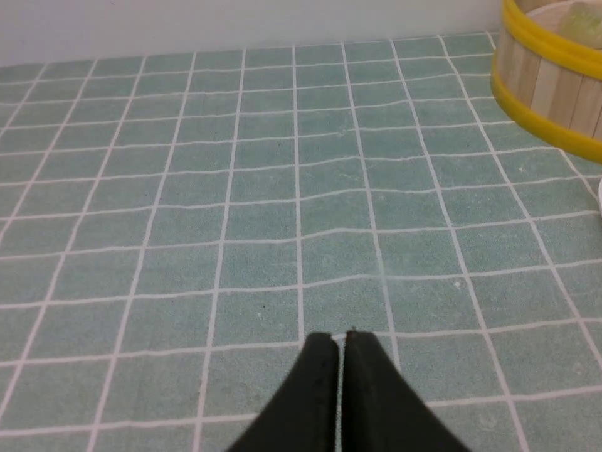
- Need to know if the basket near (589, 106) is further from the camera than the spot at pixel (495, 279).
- Yes.
